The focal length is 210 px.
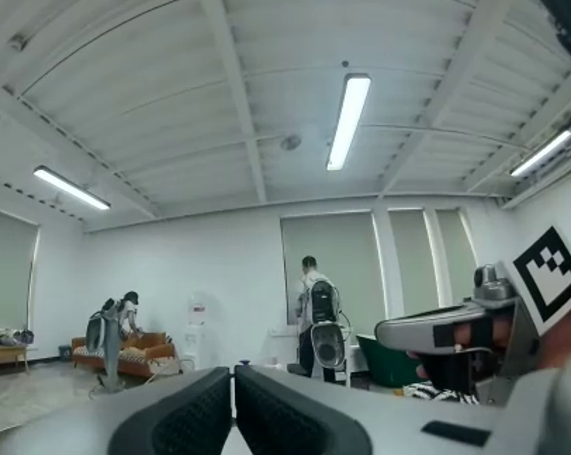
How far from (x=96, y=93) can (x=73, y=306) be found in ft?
12.562

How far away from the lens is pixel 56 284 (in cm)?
226.1

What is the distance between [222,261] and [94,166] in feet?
7.287

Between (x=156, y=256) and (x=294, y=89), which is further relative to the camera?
(x=156, y=256)

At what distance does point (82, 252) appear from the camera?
9.784ft

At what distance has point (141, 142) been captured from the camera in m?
1.875

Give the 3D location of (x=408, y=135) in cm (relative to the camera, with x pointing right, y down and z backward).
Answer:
(149.1, -109.6, -244.5)

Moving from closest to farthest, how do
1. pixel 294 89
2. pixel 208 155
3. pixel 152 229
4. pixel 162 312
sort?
pixel 294 89, pixel 208 155, pixel 162 312, pixel 152 229

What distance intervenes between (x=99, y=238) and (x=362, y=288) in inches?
192.19

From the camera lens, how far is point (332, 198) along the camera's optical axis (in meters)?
3.574

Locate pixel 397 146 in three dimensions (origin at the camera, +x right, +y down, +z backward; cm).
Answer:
(142.4, -101.6, -263.0)

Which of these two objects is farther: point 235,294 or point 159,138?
point 235,294

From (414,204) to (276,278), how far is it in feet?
8.854

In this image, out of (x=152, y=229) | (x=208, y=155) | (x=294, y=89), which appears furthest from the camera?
(x=152, y=229)

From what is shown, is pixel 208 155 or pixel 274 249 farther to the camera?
pixel 274 249

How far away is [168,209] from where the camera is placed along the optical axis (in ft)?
10.388

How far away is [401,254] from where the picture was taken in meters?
3.397

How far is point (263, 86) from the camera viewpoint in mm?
1663

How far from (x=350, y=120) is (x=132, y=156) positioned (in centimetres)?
229.7

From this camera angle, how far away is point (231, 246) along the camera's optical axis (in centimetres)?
321.4

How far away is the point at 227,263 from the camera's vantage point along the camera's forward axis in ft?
10.229

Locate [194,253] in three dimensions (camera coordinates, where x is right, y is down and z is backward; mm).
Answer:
(-1432, 402, -3135)

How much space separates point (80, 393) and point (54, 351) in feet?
5.667
